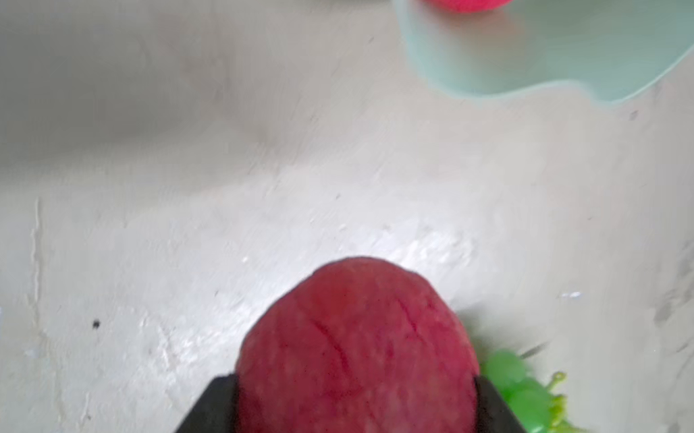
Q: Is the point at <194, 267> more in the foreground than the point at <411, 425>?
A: no
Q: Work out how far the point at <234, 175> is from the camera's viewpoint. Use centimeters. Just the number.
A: 18.7
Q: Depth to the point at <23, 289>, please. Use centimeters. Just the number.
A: 17.3
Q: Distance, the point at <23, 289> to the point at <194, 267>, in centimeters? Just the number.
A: 5.9
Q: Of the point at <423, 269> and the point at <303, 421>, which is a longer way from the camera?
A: point at <423, 269>
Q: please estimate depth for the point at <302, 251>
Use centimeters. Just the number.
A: 20.5
